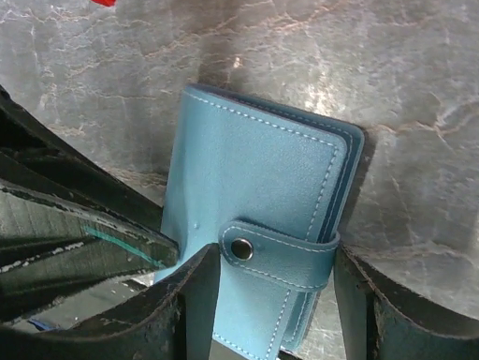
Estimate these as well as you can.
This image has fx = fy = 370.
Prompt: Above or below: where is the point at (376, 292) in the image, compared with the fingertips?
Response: below

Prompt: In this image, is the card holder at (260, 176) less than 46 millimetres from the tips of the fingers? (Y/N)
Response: Y

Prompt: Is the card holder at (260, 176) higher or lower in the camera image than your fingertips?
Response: higher

